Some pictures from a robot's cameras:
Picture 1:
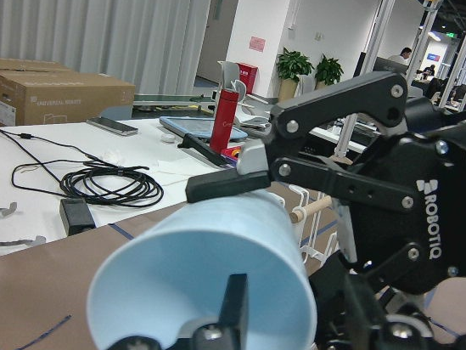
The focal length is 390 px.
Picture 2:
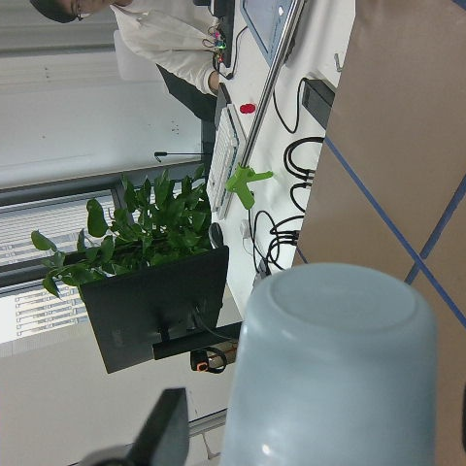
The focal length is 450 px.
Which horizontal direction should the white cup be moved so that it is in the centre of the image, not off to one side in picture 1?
Right
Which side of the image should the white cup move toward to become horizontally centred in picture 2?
Left
